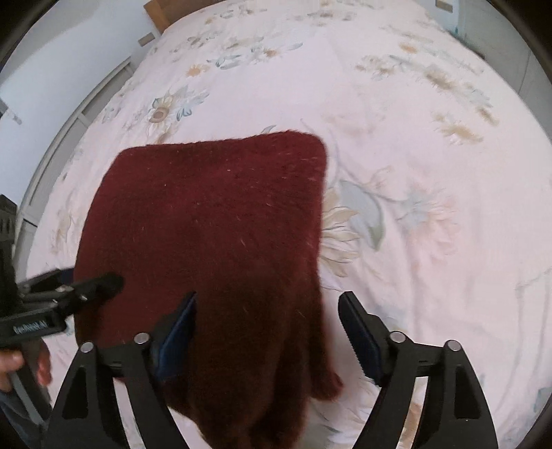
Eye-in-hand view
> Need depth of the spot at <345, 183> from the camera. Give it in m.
About 0.195 meters from the camera.
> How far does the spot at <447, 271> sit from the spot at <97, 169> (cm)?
Looks like 63.1 centimeters.
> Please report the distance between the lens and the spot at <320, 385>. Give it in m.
Close to 0.130 meters.
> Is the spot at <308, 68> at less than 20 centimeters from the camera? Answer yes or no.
no
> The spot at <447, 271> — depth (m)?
I'd say 0.140 meters.
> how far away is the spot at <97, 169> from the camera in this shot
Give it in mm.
The depth is 353 millimeters.
